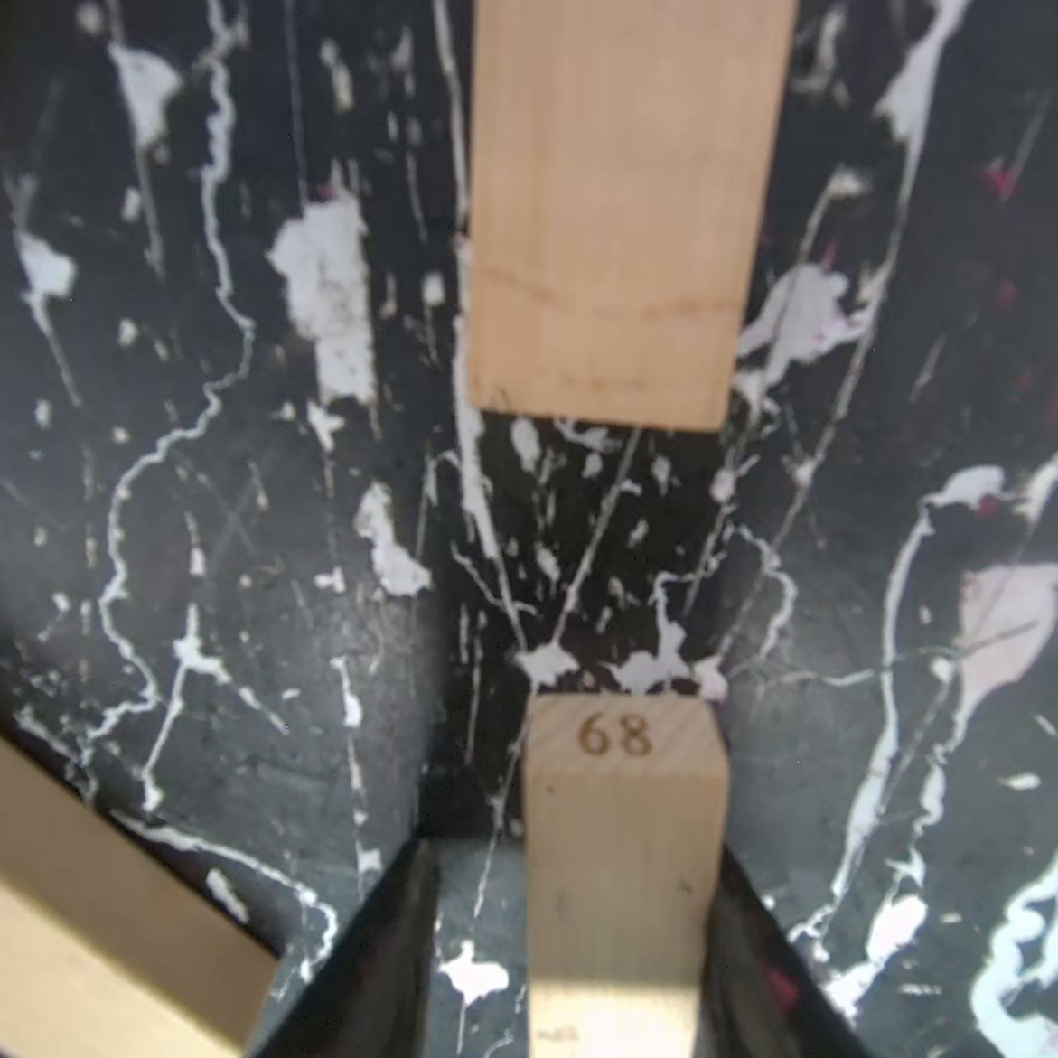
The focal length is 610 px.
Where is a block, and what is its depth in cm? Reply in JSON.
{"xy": [622, 758], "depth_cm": 7.4}
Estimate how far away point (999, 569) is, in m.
0.077
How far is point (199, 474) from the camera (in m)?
0.074
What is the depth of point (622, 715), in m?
0.080
